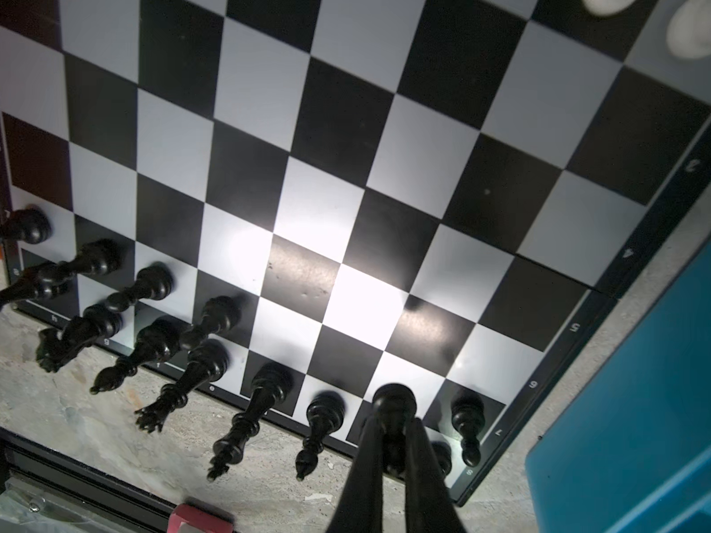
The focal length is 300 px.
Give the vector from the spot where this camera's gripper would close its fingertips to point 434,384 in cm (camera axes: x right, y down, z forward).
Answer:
(2.8, 0.4, 4.8)

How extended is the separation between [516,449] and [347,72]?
0.647 ft

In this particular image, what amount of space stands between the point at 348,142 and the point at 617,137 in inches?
3.59

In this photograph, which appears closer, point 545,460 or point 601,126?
point 601,126

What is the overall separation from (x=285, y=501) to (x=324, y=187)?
22.8 cm

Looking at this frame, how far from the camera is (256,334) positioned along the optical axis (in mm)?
158

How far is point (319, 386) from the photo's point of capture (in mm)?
160

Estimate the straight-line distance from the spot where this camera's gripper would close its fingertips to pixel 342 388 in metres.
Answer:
0.066

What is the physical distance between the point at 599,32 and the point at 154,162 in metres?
0.167

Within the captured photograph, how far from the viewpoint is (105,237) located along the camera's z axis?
0.524 ft

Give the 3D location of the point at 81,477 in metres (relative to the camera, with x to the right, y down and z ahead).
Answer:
(-0.227, 0.166, 0.288)

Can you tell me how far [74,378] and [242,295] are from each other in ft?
0.580

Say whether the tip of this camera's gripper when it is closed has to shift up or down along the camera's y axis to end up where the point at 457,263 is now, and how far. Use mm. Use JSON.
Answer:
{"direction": "up", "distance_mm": 50}

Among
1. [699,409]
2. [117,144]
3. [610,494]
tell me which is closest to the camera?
[699,409]

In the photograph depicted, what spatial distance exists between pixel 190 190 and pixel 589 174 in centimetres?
15.6

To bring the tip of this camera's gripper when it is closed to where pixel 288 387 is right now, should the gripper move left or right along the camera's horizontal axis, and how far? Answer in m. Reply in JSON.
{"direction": "left", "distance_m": 0.045}

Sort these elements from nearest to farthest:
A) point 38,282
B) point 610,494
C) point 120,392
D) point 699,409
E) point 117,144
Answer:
point 699,409
point 610,494
point 117,144
point 38,282
point 120,392

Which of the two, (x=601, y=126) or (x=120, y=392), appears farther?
(x=120, y=392)

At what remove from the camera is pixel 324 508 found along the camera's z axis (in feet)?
0.744

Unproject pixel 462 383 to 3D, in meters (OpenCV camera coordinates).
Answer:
(0.051, 0.052, 0.138)

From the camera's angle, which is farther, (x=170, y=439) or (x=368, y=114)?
(x=170, y=439)

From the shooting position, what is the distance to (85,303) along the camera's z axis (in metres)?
0.180

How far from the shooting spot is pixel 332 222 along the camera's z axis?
0.125 meters

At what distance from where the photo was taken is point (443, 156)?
0.343ft

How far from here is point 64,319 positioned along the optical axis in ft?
0.620

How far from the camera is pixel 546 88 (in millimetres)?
89

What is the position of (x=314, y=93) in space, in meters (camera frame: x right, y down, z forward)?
(-0.014, -0.058, 0.109)
